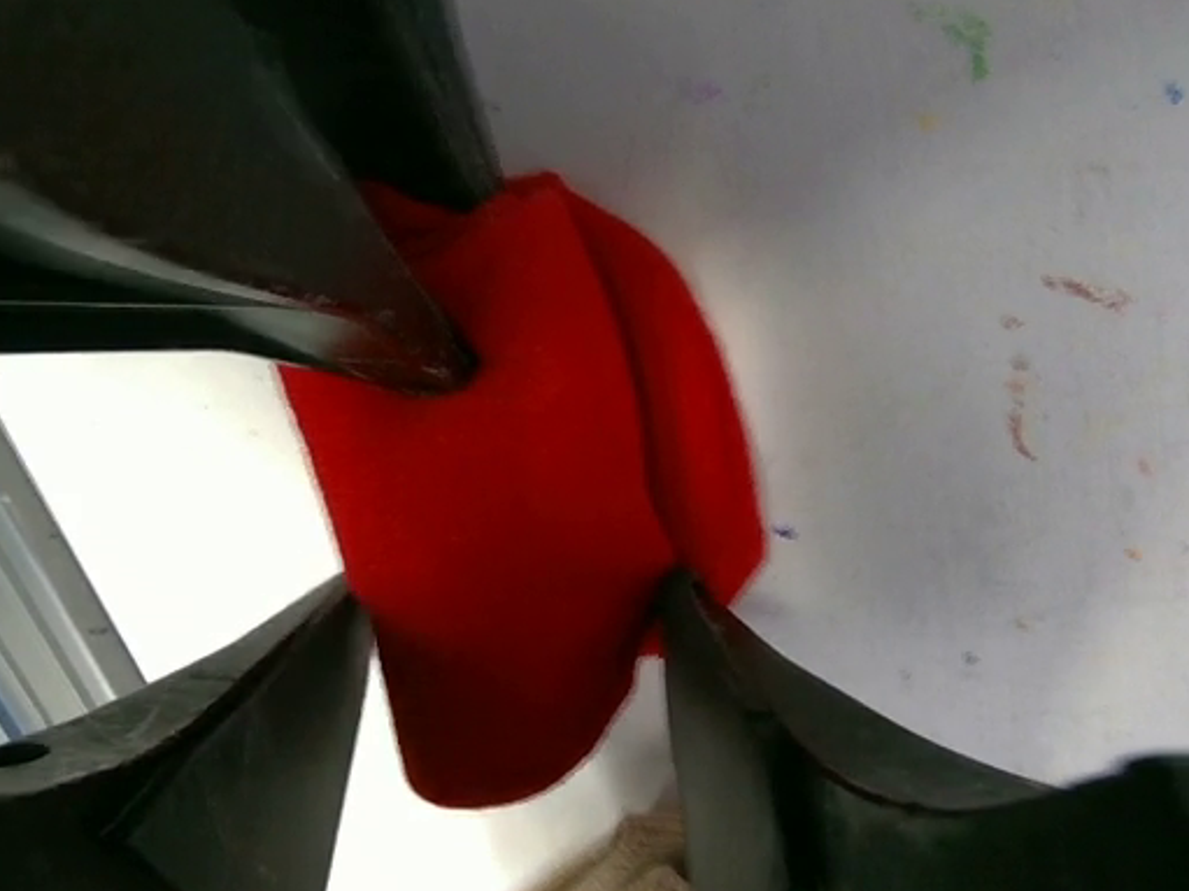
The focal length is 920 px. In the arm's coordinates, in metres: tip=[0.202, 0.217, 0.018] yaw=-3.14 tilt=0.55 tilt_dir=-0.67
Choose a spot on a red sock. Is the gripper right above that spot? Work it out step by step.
Red sock: at (529, 508)
Where the gripper would land: (514, 592)
Error right in the picture ≈ 0.009 m
Error up in the picture ≈ 0.026 m
Picture right, in the arm's axes = (cos(yaw), sin(yaw)) = (cos(-3.14), sin(-3.14)) = (-1.000, -0.002)
Picture up, in the arm's axes = (-sin(yaw), cos(yaw)) = (0.002, -1.000)
Move = error right · picture right + error up · picture up = 0.009 · (-1.000, -0.002) + 0.026 · (0.002, -1.000) = (-0.009, -0.026) m
Target = tip + move = (0.202, 0.217) + (-0.009, -0.026) = (0.193, 0.191) m
Length of the move = √((-0.009)² + (-0.026)²) = 0.028 m
Lined up (within 0.02 m)? 0.028 ≥ 0.02, so no
